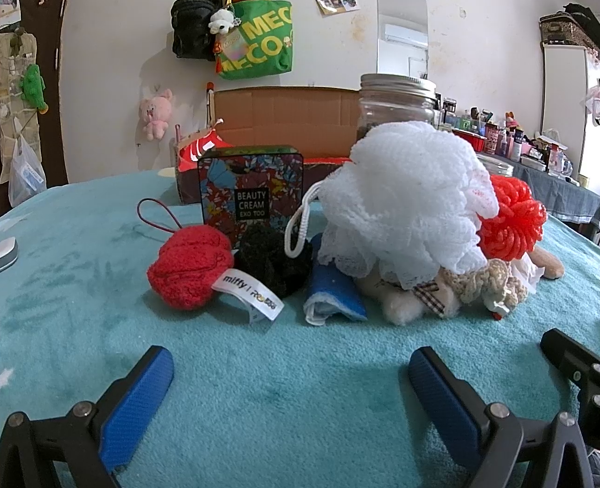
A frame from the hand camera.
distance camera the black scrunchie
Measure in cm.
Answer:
around 14.1 cm
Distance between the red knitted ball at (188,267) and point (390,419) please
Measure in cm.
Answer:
around 10.9 cm
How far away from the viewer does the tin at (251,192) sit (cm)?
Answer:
around 18.3 cm
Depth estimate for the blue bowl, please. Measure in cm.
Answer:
This photo doesn't show any blue bowl.
